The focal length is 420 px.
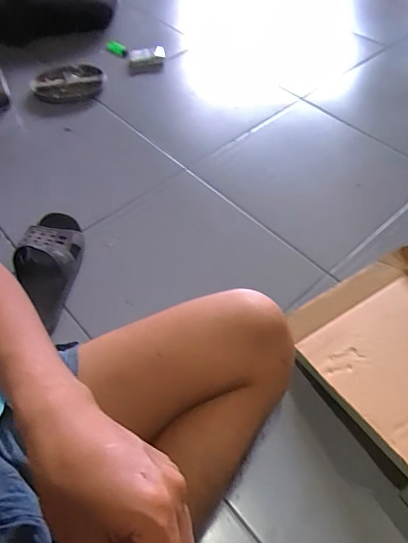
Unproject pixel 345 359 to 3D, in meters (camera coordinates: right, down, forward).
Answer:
(0.225, 0.140, 0.662)

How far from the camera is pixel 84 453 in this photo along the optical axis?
246 mm

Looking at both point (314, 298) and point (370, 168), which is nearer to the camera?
point (314, 298)

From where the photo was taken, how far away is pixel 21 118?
3.611 ft

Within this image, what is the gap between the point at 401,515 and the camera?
1.801ft

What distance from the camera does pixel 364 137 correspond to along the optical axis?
99.4 centimetres

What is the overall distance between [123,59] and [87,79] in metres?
0.161

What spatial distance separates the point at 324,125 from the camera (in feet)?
3.427

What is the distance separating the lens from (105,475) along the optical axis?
238 millimetres

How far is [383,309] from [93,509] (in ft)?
2.010

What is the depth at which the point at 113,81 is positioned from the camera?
49.78 inches

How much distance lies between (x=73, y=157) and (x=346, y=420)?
91.3 cm

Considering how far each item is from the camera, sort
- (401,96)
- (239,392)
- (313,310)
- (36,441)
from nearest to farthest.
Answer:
(36,441) < (239,392) < (313,310) < (401,96)

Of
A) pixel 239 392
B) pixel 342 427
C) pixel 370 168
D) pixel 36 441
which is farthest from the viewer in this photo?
pixel 370 168

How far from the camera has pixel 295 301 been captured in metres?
0.739

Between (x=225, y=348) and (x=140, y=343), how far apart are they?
101mm

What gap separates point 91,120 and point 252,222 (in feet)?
1.689

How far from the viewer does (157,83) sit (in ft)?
3.946

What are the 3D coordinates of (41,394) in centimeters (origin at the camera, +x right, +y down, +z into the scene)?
(-10.6, 8.0, 27.4)

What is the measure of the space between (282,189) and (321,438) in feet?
1.948

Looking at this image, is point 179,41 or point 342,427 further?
point 179,41

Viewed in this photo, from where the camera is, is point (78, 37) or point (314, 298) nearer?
point (314, 298)

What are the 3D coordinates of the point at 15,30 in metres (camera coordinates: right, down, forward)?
(-0.659, -0.843, 1.457)
